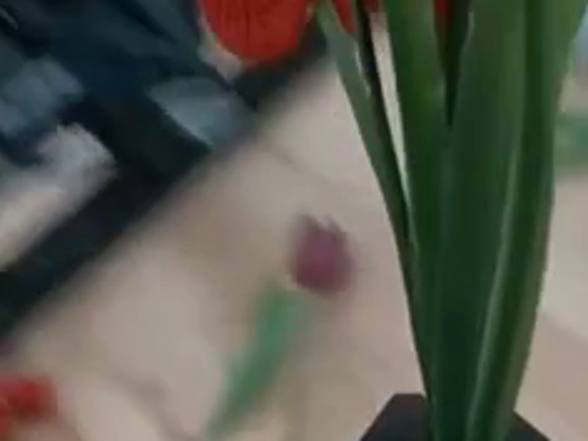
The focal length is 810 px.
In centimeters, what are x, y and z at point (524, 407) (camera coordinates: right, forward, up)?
(12.2, 41.0, -9.9)

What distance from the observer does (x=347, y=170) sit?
605 mm

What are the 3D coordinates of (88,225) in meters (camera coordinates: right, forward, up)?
(-0.162, 0.665, -0.005)

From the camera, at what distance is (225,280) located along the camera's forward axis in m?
0.579

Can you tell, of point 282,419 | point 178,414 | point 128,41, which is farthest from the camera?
point 178,414

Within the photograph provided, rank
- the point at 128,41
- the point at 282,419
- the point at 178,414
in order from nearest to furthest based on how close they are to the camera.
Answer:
the point at 128,41
the point at 282,419
the point at 178,414

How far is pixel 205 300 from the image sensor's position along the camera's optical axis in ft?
1.883

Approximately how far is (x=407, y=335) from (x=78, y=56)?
23.8 centimetres

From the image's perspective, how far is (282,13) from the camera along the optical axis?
95mm

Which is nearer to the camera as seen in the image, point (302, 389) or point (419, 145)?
point (419, 145)

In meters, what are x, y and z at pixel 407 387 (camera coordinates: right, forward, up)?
(0.065, 0.451, -0.095)

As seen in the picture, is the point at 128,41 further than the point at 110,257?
No

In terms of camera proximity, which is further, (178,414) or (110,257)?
(110,257)

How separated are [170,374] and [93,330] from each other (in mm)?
94

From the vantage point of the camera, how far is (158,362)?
0.552 meters

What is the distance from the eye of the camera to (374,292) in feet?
1.670

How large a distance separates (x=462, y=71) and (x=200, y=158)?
1.996ft

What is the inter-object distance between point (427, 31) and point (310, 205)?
0.516m

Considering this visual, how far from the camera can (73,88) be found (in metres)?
0.449

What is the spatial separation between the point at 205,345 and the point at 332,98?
0.802 ft

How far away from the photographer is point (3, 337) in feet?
2.064

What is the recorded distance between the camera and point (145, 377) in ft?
1.794

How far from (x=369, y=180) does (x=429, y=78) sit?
1.667 feet
